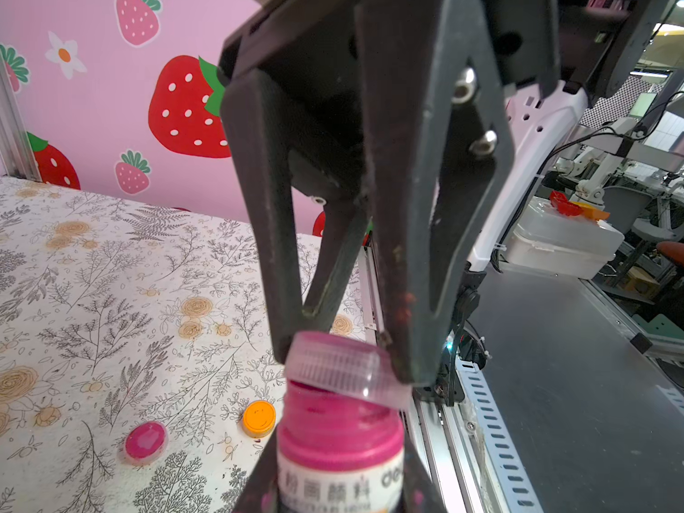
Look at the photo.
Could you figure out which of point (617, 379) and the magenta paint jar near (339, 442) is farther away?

point (617, 379)

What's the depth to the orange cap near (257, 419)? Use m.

0.313

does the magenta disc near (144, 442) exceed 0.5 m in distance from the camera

No.

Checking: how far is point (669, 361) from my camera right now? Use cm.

54.2

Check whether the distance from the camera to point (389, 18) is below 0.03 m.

No.

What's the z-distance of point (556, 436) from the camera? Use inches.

14.5

